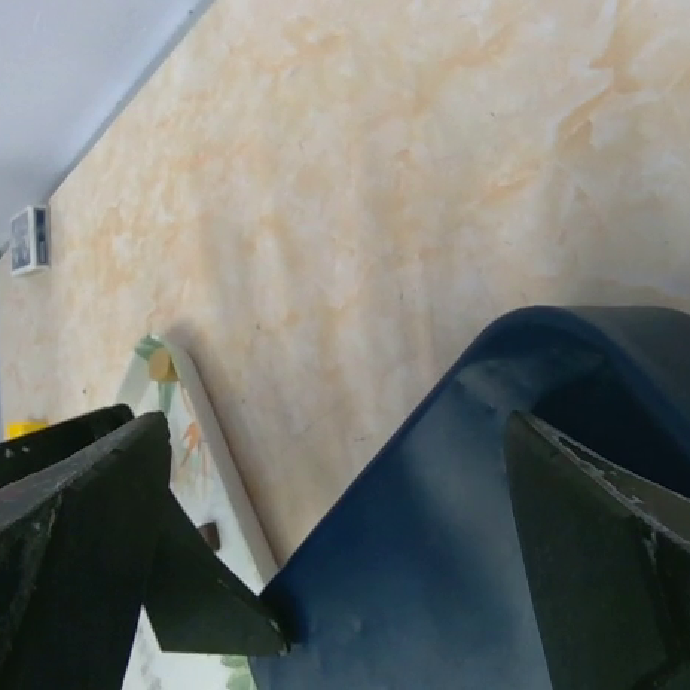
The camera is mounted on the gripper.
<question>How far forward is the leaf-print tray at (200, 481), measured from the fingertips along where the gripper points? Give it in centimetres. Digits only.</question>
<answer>11.3</answer>
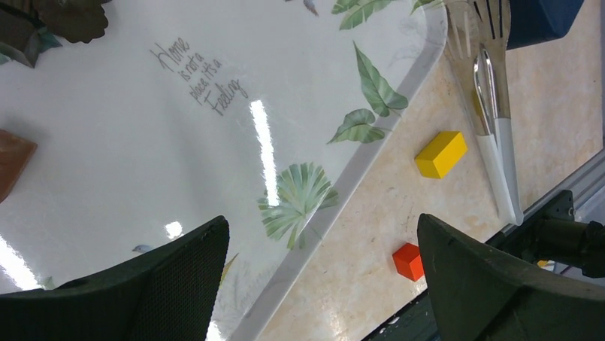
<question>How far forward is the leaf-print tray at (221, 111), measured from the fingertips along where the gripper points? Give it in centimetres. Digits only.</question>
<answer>10.2</answer>
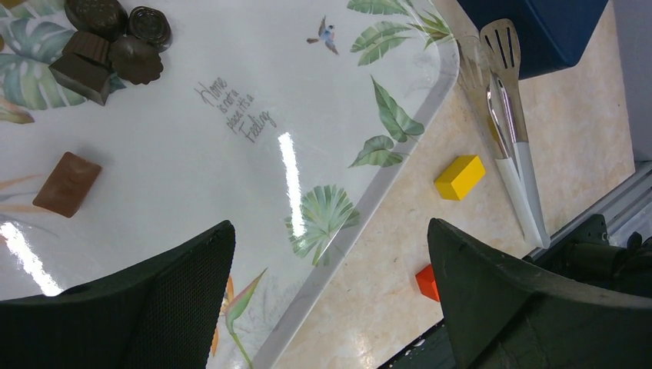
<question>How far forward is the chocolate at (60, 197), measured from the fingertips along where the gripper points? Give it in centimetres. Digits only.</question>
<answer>3.8</answer>
